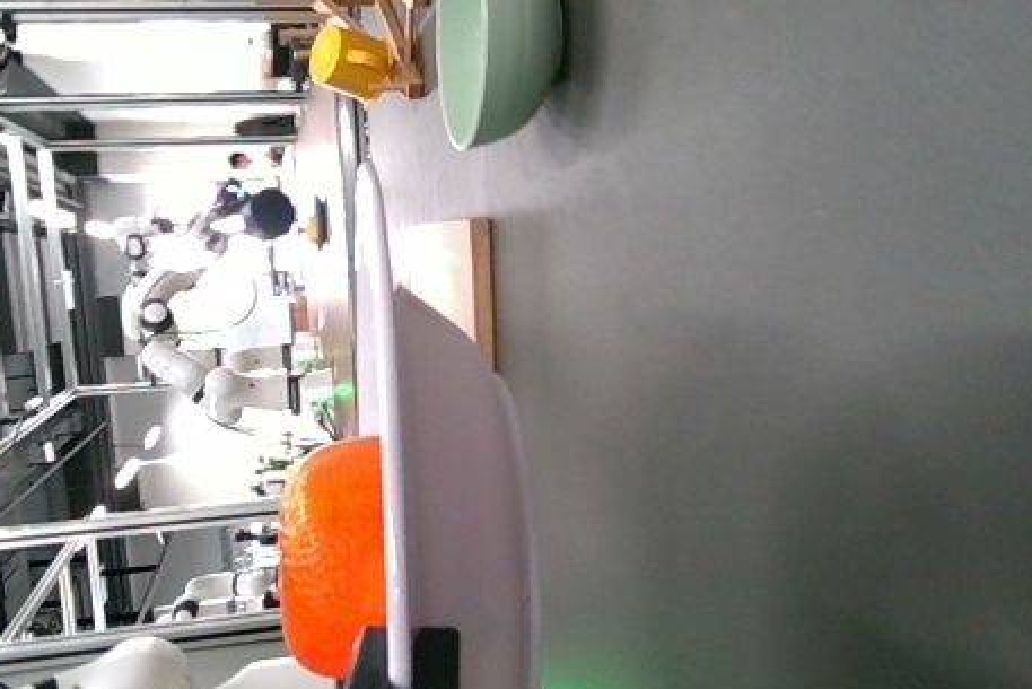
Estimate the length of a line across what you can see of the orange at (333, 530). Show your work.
Physical size ≈ 6.1 cm
Opposite edges: (333, 443), (333, 676)
Size in pixels = 676 − 443 = 233 px
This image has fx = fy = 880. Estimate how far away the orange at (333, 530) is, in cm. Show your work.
Distance = focal length × physical size ÷ size in pixels = 880 × 6.1 ÷ 233 = 23.0 cm
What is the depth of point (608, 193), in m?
0.466
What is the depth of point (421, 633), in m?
0.154
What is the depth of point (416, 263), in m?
0.967
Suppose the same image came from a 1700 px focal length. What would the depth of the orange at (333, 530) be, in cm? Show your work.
Distance = focal length × physical size ÷ size in pixels = 1700 × 6.1 ÷ 233 = 44.5 cm
